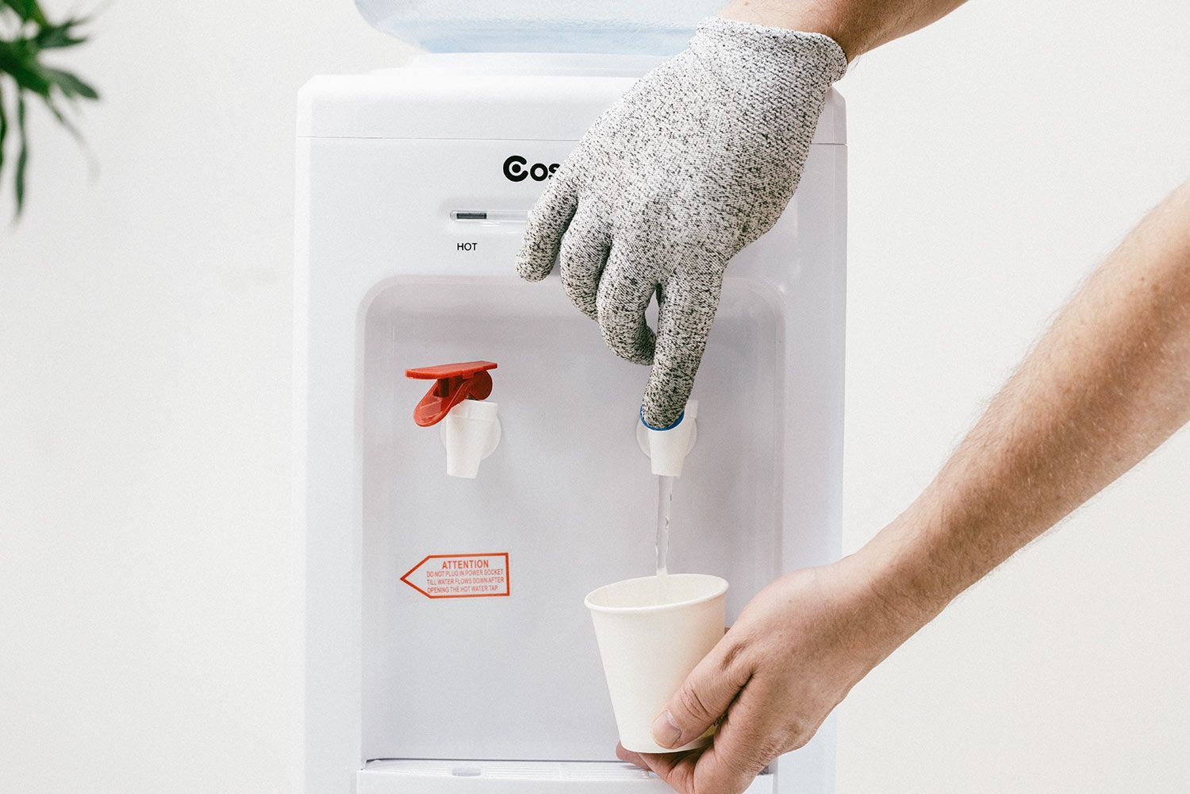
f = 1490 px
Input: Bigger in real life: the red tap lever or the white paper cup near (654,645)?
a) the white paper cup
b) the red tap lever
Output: a
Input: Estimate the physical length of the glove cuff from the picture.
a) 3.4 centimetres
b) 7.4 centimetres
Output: b
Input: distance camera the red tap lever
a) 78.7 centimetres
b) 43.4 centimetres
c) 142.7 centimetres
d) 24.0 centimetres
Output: a
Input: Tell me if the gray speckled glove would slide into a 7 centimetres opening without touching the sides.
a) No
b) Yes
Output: a
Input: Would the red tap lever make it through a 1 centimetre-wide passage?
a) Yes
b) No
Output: b
